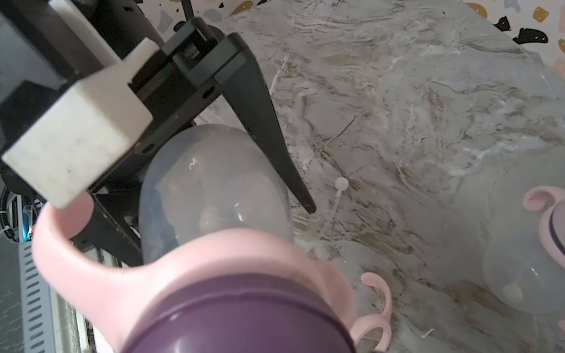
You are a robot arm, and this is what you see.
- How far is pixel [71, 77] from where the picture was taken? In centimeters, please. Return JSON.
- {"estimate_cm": 7.4}
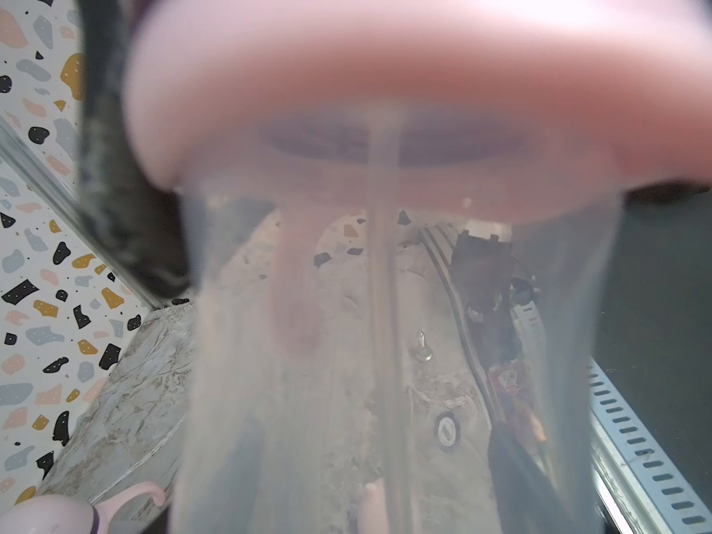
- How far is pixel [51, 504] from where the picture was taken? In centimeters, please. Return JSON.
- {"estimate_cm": 26.1}
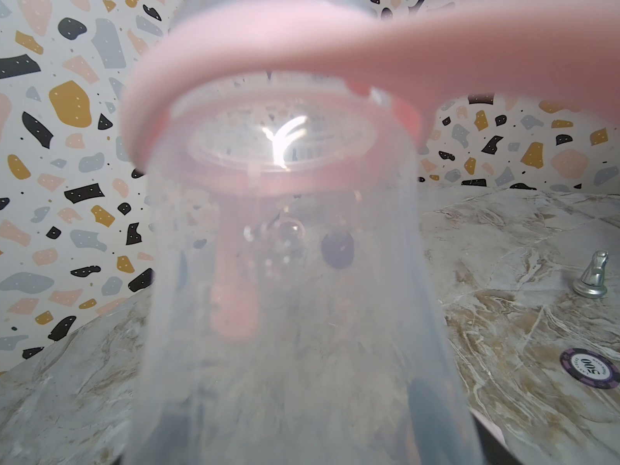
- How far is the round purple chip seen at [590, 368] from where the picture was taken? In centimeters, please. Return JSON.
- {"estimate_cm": 25.9}
